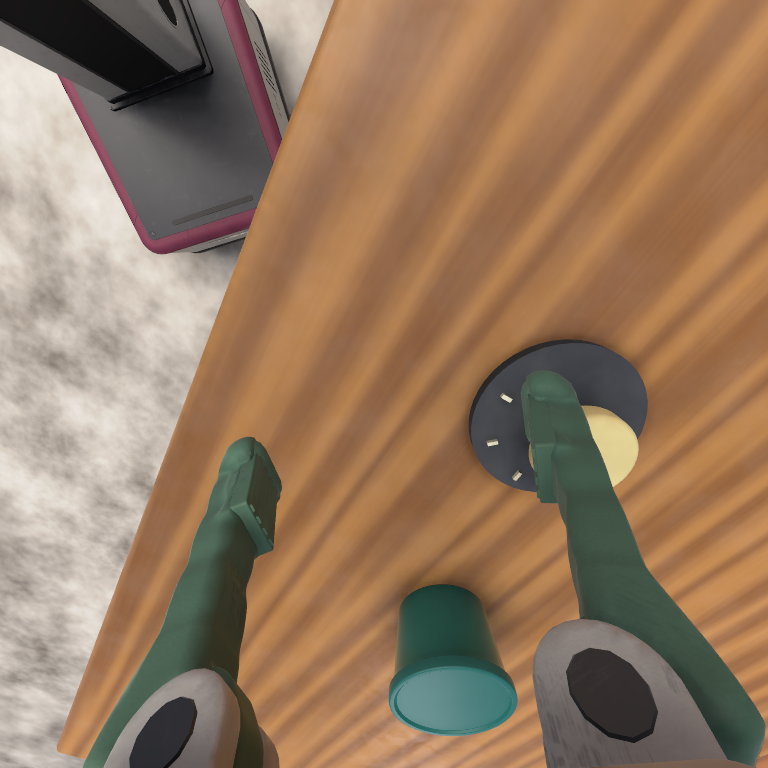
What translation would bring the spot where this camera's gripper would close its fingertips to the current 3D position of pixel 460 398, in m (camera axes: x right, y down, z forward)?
(0.058, -0.009, 0.131)

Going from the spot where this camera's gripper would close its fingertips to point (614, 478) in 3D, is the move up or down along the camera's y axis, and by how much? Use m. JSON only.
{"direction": "down", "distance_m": 0.043}

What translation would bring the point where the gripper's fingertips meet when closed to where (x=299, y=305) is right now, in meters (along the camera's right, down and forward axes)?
(-0.065, -0.078, 0.106)

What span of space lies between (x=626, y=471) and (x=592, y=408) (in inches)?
1.97

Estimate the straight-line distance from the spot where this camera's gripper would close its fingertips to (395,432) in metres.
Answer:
0.147

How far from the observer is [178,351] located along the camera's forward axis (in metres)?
1.109

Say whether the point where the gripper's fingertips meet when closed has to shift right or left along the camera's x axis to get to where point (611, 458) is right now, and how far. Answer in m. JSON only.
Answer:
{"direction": "right", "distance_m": 0.146}

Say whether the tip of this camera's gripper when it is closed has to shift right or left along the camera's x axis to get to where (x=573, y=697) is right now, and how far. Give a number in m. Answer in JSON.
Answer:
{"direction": "right", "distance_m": 0.021}

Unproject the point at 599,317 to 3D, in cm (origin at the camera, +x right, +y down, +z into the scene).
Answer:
(15.4, -4.8, 23.7)

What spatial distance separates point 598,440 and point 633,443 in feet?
0.074

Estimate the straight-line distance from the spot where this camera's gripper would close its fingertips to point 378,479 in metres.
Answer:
0.178

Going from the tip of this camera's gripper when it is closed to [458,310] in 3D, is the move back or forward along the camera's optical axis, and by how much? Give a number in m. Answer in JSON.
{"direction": "forward", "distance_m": 0.104}

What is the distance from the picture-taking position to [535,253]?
22.2 cm

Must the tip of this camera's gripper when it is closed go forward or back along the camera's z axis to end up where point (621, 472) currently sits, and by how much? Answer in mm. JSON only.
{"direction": "forward", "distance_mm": 88}

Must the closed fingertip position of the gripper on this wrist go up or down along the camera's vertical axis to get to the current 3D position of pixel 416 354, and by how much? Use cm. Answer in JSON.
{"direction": "up", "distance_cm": 4.3}

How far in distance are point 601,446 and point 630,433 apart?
19mm

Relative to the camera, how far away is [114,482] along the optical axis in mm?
1339

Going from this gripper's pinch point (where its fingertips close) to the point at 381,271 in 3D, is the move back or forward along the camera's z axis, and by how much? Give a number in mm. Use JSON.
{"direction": "forward", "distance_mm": 95}

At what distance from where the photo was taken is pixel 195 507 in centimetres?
31.9

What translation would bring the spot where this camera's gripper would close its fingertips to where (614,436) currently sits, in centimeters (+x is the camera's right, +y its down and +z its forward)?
(14.4, 1.3, 7.7)
